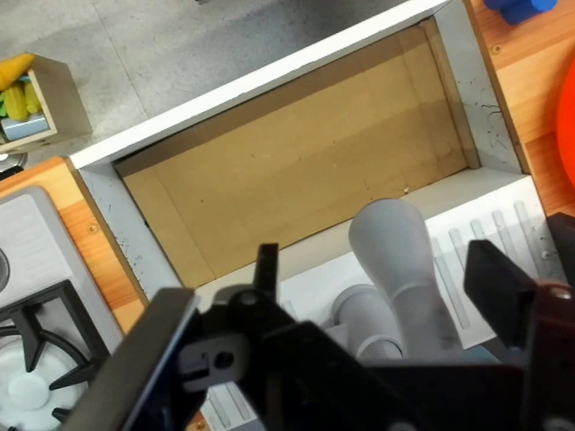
How far does the camera sit from pixel [378, 325]? Answer in a sentence.
Answer:
From the lens, pixel [378, 325] is about 12.4in away.
What's the range from the camera to pixel [130, 220]? Answer in a sentence.
Answer:
In this image, the depth of pixel [130, 220] is roughly 16.7in.
Let me know the depth of pixel [414, 104]. Answer in a sentence.
Answer:
The distance between the lens and pixel [414, 104] is 16.6in.
Estimate the camera's range to pixel [475, 29]. Answer in a sentence.
Answer:
The camera is separated from pixel [475, 29] by 12.6in.
